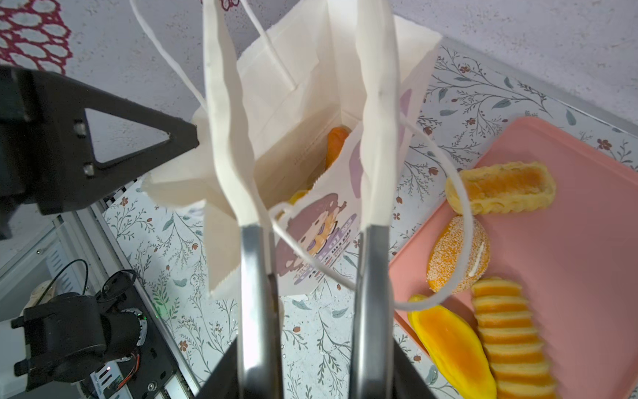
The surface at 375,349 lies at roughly 6.3 cm from the camera.
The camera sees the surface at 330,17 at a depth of 20.5 cm.
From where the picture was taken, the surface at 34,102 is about 10.9 cm away.
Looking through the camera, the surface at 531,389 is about 27.5 cm away.
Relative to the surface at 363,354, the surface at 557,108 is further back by 35.1 cm.
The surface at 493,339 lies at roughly 30.1 cm from the camera.
